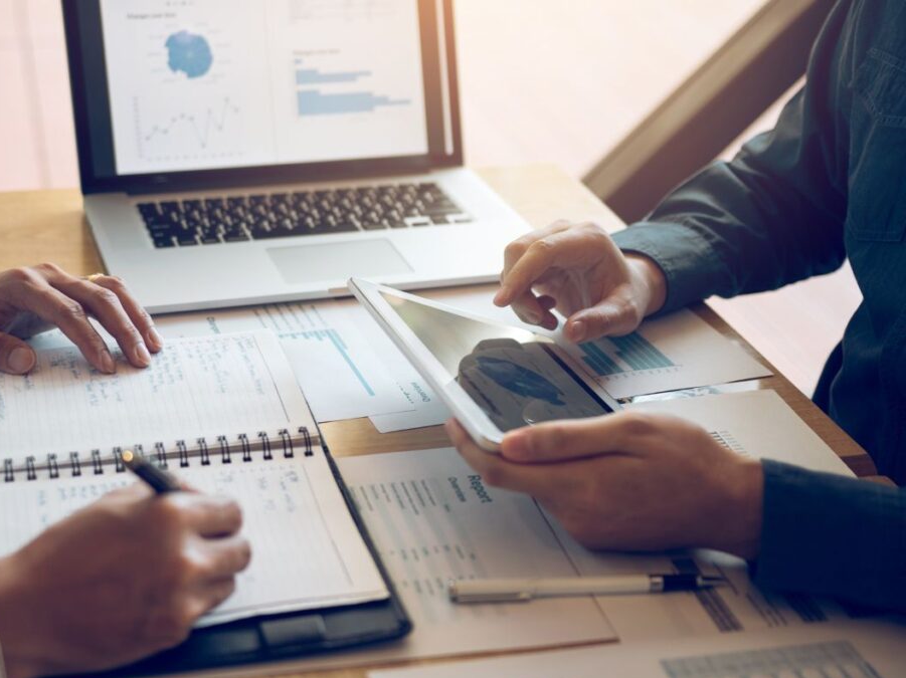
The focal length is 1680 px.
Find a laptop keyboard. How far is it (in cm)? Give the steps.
Position in the image: (298, 214)
Endpoints: (146, 223), (471, 217)
Size in the image = √((471 − 146)² + (223 − 217)²) = 325 px
Physical size ≈ 23.8 cm
Distance from the camera = focal length × physical size ÷ size in the image = 1680 × 23.8 ÷ 325 = 123.0 cm
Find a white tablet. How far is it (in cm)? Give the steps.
Position in the image: (484, 366)
Endpoints: (348, 287), (615, 411)
Size in the image = √((615 − 348)² + (411 − 287)²) = 294 px
Physical size ≈ 17.1 cm
Distance from the camera = focal length × physical size ÷ size in the image = 1680 × 17.1 ÷ 294 = 97.7 cm
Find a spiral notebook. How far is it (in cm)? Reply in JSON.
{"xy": [191, 438], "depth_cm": 92.7}
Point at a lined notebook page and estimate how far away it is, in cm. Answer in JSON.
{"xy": [272, 525], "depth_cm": 86.7}
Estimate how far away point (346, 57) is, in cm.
126.8
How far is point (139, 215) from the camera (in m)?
1.21
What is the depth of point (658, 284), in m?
1.11
